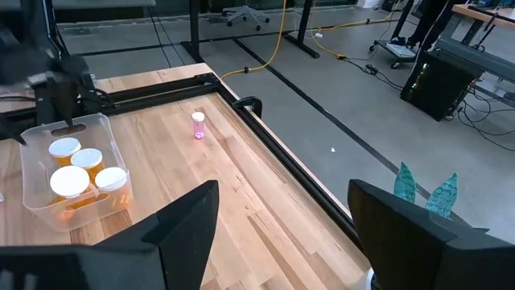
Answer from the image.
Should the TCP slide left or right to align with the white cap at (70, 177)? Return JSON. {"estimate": "left"}
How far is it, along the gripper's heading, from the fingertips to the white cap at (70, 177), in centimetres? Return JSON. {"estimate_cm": 24.1}
